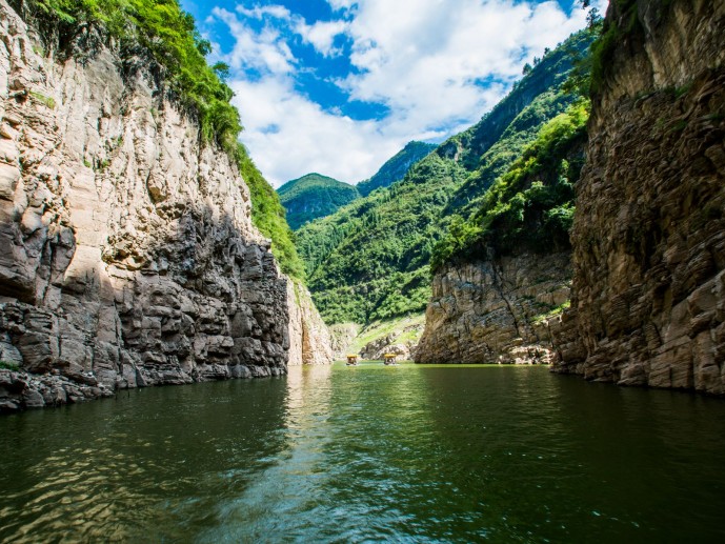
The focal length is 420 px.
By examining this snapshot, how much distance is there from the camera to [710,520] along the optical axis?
25.0ft

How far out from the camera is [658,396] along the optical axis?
21.2m

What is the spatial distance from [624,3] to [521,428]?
35.7m

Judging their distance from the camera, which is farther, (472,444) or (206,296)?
(206,296)

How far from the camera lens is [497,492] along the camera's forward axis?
939 centimetres

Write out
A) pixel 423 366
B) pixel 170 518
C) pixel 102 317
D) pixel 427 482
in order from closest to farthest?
pixel 170 518
pixel 427 482
pixel 102 317
pixel 423 366

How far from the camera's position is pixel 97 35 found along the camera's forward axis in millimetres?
34373

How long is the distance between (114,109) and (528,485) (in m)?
40.2

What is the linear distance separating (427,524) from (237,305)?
4280 centimetres

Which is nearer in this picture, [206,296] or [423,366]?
[206,296]

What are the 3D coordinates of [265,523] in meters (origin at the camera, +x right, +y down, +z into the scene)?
(-1.88, 4.86, 7.99)

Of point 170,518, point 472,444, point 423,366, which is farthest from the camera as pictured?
point 423,366

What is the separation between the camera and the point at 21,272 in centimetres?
2086

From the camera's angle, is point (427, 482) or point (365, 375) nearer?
point (427, 482)

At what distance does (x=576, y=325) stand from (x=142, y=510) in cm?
3914

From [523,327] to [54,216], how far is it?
187 feet

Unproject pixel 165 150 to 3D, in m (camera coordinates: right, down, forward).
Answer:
(-19.03, -11.67, 39.46)

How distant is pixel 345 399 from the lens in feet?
87.3

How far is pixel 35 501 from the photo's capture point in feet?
27.9

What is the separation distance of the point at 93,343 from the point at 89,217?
357 inches

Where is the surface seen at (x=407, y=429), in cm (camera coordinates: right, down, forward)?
(174, 619, 1647)

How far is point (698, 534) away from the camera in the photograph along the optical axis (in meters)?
7.16

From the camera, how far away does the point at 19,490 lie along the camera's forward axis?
900 cm
